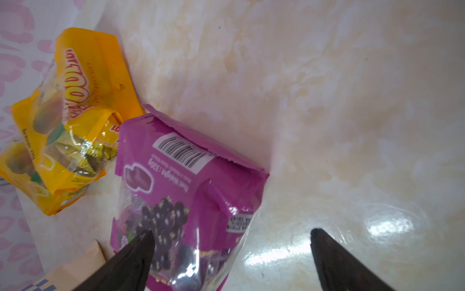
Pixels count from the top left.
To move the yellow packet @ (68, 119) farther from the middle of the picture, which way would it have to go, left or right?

Left.

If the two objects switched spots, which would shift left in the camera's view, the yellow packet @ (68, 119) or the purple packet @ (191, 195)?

The purple packet.

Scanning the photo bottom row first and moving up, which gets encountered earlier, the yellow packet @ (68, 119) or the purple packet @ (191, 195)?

The purple packet.

